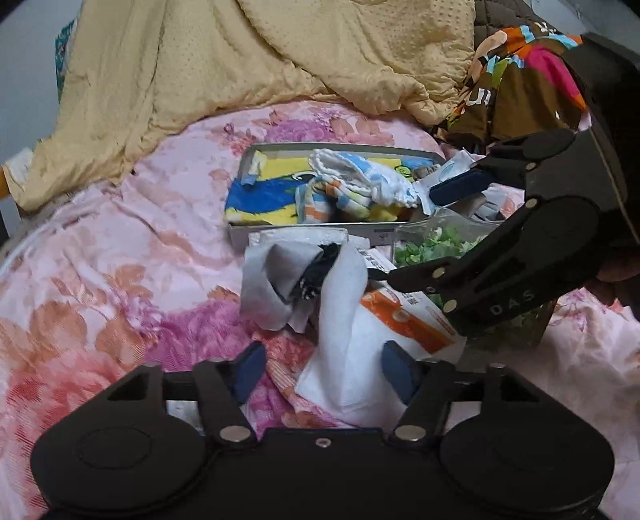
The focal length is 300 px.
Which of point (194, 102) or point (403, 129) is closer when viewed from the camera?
point (194, 102)

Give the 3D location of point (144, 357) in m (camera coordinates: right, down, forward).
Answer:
(-0.123, 0.056, 0.174)

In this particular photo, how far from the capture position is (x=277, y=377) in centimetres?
17.5

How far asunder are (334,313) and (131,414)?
114 mm

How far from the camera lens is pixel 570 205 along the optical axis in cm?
9.8

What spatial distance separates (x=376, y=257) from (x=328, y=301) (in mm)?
117

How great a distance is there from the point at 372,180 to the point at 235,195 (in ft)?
0.536

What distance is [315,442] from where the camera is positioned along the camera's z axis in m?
0.058

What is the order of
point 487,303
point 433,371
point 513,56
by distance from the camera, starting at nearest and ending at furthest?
point 433,371, point 487,303, point 513,56

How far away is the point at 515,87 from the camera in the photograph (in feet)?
1.357

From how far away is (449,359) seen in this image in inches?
6.95

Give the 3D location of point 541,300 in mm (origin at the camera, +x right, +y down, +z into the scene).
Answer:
(93, 10, 102)

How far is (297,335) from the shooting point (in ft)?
0.742

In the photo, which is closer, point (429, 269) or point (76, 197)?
point (429, 269)

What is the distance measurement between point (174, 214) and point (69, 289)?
0.643ft

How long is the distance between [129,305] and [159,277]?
55 mm

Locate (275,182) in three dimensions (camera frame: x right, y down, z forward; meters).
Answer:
(-0.073, -0.142, 0.437)

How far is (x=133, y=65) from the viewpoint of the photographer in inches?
20.24

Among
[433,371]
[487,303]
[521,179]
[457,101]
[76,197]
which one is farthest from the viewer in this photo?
[457,101]

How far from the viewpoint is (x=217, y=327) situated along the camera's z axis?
0.221m

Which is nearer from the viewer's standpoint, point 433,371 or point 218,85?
point 433,371

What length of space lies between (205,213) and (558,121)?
2.050 ft

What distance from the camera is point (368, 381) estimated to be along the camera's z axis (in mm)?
147
